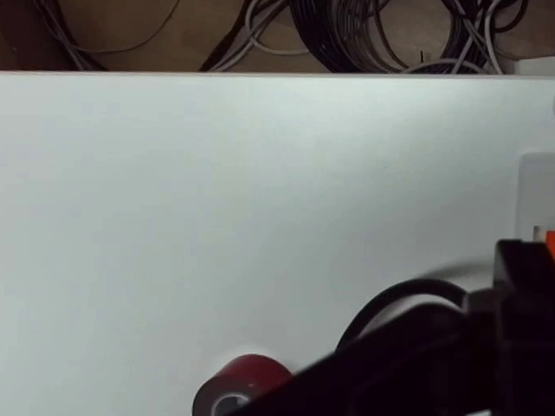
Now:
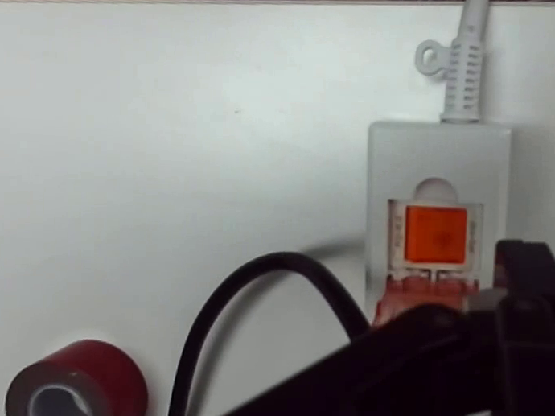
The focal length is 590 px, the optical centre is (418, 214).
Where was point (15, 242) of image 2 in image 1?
[192, 268]
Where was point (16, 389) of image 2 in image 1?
[200, 399]
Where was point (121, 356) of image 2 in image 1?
[279, 367]
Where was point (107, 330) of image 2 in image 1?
[265, 345]
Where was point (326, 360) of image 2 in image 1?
on the gripper
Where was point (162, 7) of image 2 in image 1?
[324, 76]
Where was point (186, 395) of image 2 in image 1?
hidden
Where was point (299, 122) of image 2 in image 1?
[439, 171]
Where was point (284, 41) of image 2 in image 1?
[428, 104]
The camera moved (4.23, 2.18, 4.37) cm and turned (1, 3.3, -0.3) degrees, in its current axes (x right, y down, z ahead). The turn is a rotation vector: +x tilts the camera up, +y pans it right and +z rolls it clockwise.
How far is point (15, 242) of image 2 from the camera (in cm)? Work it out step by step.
Same point in image 1: (192, 268)
Lens distortion: small
With the camera's turn undone = (192, 268) rotated by (-1, -3.3, 0.3) degrees = (151, 279)
Shift in x = 151 - 15 = 136 px
Pixels from centre = 151 - 418 = -267 px
Depth = (focal length * move right - pixels from centre * move ahead) / shift = (590 * 4.23 - (-267) * 4.37) / 136 = (2495.7 - (-1166.79)) / 136 = 3662.49 / 136 = 26.9 cm
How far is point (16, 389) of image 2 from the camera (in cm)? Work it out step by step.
Same point in image 1: (200, 399)
Lens distortion: small
With the camera's turn undone = (200, 399) rotated by (-1, -3.3, 0.3) degrees = (158, 414)
Shift in x = 158 - 16 = 142 px
Pixels from centre = 158 - 418 = -260 px
Depth = (focal length * move right - pixels from centre * move ahead) / shift = (590 * 4.23 - (-260) * 4.37) / 142 = (2495.7 - (-1136.2)) / 142 = 3631.9 / 142 = 25.6 cm
